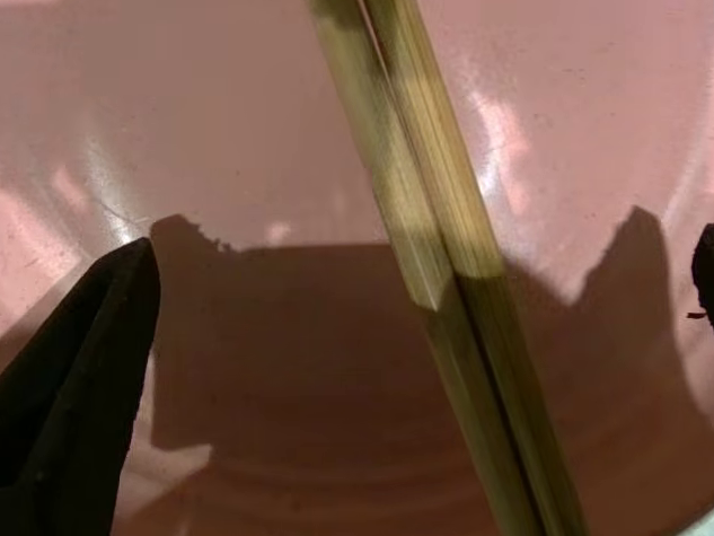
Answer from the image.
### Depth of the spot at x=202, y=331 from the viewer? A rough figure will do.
Around 135 mm

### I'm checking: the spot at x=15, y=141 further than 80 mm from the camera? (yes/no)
Yes

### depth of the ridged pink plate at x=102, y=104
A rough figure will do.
Around 134 mm

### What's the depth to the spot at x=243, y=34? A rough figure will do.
Around 133 mm

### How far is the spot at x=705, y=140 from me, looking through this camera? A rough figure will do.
Around 137 mm

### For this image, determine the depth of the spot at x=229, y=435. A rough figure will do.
Around 134 mm

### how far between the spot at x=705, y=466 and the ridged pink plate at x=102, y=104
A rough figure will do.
Around 123 mm

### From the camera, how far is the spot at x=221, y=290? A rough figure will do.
Around 135 mm

